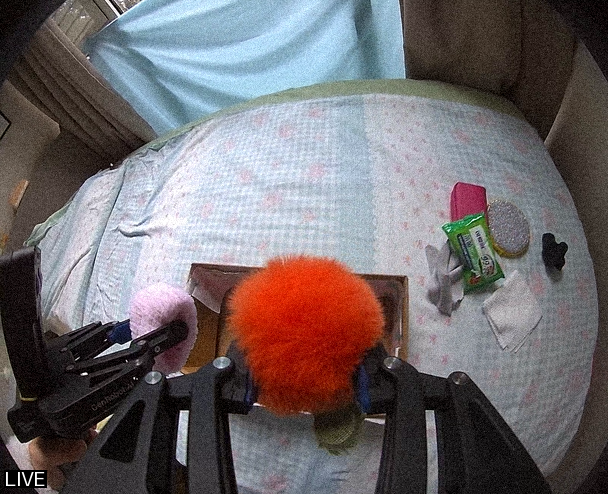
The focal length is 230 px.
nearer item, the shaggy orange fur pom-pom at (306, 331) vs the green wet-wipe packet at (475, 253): shaggy orange fur pom-pom
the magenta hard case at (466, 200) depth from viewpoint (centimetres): 31.7
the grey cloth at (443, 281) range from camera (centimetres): 28.8
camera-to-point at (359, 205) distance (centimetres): 41.1
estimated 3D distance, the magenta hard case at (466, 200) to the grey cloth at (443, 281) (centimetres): 15.6
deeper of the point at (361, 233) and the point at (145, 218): point at (145, 218)
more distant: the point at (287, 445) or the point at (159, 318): point at (287, 445)
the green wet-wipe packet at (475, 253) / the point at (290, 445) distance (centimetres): 42.7
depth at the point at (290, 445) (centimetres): 30.1
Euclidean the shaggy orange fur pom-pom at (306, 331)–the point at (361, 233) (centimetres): 33.5
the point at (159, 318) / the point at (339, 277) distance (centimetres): 14.8
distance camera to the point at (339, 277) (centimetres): 10.0
